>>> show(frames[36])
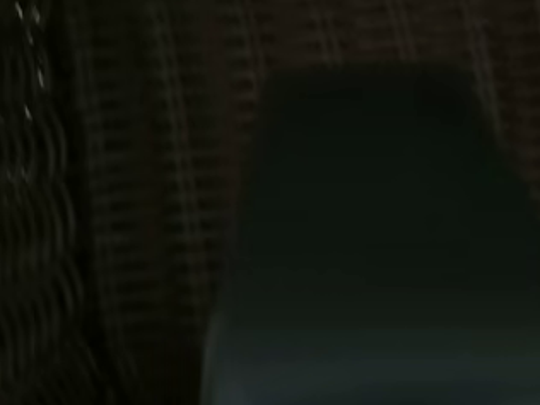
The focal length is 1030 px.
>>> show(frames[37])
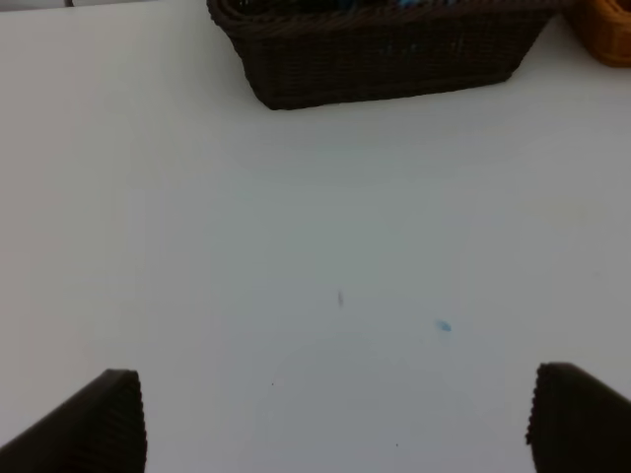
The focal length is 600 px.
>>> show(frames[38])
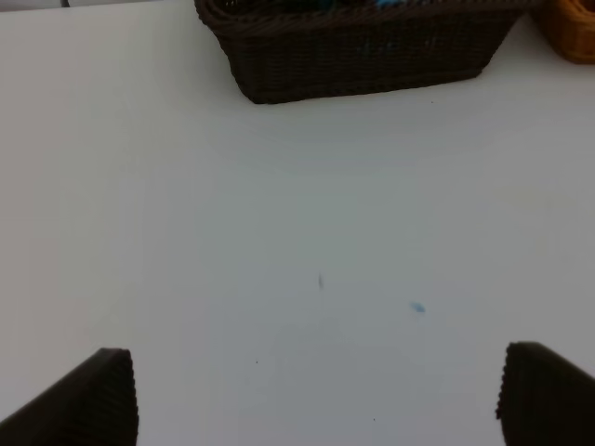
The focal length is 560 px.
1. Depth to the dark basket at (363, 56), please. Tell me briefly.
About 51.3 cm.
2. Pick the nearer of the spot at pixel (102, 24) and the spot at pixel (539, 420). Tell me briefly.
It looks like the spot at pixel (539, 420) is nearer.
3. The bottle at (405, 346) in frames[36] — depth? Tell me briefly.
That's 8.4 cm.
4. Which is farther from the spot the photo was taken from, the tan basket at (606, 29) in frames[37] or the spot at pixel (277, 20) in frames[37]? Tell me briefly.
The tan basket at (606, 29) in frames[37] is farther.
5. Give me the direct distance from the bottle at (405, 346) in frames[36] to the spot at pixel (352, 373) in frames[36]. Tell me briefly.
Approximately 0.5 cm.
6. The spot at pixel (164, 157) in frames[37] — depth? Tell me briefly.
Depth: 51.2 cm.
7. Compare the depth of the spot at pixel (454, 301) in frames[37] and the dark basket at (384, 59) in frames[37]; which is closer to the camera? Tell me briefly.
The closer one is the spot at pixel (454, 301) in frames[37].
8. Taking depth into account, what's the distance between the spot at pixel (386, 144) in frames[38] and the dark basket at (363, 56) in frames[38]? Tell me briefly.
Close to 8.2 cm.
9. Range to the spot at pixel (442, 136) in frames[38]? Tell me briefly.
Around 52.8 cm.
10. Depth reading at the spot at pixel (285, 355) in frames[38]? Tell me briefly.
It's roughly 38.3 cm from the lens.
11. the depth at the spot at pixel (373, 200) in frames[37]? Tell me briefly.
Close to 48.2 cm.
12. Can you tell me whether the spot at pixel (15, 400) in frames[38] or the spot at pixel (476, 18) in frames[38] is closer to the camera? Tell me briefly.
The spot at pixel (15, 400) in frames[38] is the nearer one.
